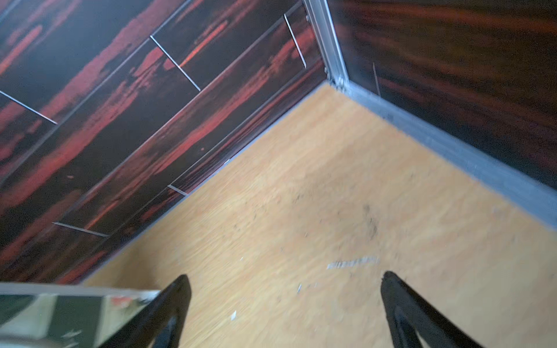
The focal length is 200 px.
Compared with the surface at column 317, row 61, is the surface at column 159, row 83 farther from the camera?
Nope
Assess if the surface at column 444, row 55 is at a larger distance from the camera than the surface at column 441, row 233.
Yep
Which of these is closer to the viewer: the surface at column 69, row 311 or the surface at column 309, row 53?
The surface at column 69, row 311
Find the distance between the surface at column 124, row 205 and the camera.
52.3cm
